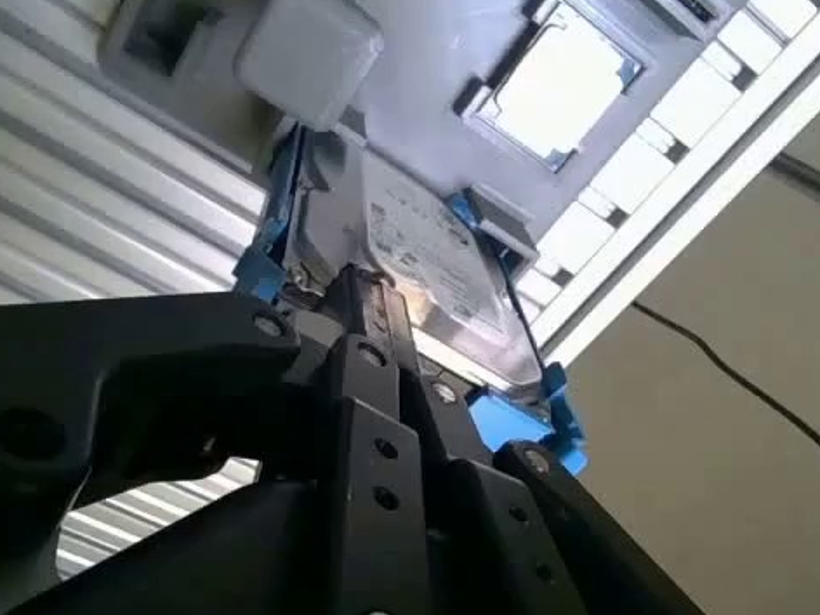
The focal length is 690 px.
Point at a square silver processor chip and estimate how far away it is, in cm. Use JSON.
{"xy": [575, 70], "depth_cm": 28.3}
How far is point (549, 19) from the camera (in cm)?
27.9
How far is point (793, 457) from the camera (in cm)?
158.9
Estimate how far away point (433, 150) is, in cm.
30.9
